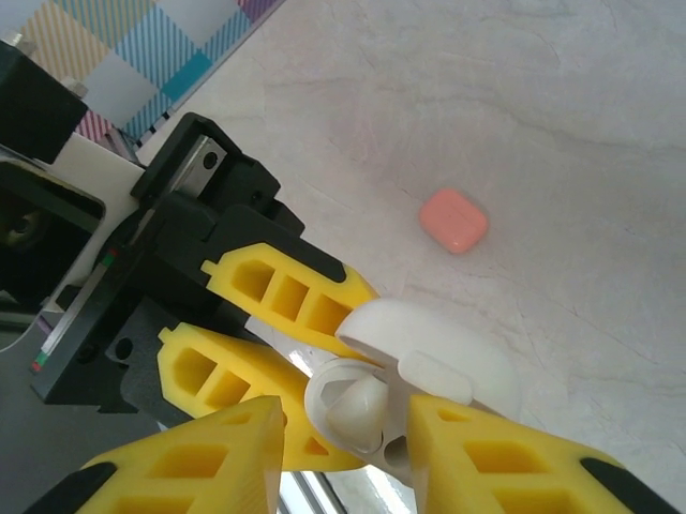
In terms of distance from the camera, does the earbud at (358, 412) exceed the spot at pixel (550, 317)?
No.
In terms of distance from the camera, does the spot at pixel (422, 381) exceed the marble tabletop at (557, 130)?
No.
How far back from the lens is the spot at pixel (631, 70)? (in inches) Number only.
14.6
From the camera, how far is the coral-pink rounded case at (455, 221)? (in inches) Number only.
14.7
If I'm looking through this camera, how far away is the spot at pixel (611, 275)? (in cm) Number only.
33.3
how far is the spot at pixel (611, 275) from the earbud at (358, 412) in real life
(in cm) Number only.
32.0
